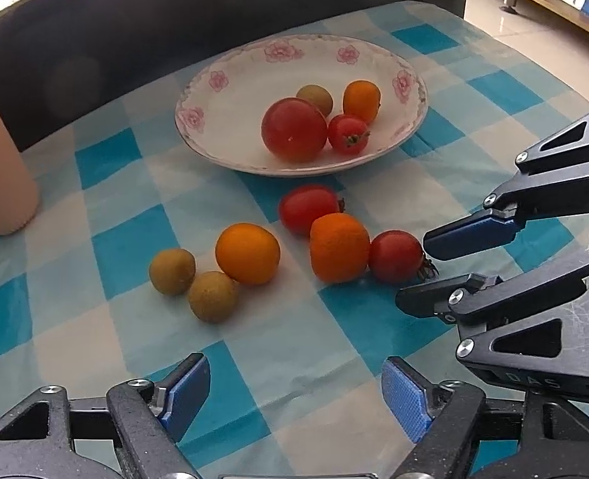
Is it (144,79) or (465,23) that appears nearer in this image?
(144,79)

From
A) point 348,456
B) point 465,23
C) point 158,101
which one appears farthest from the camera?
point 465,23

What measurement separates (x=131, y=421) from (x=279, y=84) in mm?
305

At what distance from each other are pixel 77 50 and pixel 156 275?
243 millimetres

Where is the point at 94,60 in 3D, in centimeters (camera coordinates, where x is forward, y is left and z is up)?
(31.7, 18.4, 16.9)

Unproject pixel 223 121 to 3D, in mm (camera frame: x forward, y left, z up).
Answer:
(302, 55, 92)

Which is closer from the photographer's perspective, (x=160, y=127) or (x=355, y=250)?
(x=355, y=250)

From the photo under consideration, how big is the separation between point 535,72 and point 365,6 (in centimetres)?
20.7

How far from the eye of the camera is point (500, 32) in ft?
3.439

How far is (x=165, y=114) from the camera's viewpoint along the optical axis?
33.8 centimetres

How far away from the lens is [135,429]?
0.078 m

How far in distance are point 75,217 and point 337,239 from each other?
0.199 meters

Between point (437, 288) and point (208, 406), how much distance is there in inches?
4.81

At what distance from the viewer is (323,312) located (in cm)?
21.2

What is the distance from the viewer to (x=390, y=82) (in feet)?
0.995

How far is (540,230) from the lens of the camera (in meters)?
0.231

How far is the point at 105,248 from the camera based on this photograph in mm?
250

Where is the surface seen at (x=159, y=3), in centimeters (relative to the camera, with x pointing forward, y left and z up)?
(30.8, 12.2, 21.7)

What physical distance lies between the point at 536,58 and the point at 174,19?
1079 mm

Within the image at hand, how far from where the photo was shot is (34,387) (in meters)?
0.190

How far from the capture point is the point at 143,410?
0.088m

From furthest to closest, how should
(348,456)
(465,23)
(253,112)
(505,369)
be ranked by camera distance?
1. (465,23)
2. (253,112)
3. (348,456)
4. (505,369)

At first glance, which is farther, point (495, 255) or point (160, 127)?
point (160, 127)
